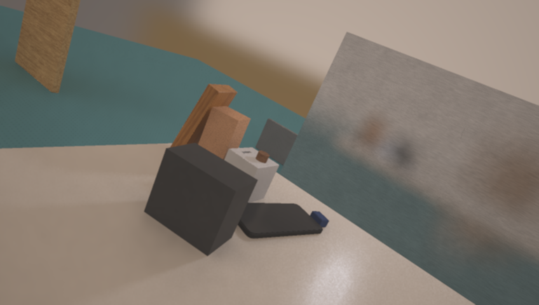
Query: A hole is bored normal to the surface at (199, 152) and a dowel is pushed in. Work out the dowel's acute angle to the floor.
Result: 90°
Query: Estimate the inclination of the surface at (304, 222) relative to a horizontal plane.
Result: 0°
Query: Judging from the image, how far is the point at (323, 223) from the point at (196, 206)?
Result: 24.7 cm
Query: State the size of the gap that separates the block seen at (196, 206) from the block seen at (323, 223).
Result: 17.4 cm
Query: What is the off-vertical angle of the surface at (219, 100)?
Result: 12°
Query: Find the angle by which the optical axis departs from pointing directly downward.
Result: 73°
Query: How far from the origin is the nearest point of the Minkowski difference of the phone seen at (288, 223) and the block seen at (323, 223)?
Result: 0.3 cm
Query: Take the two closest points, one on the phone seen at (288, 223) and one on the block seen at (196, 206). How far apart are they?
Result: 2.2 cm
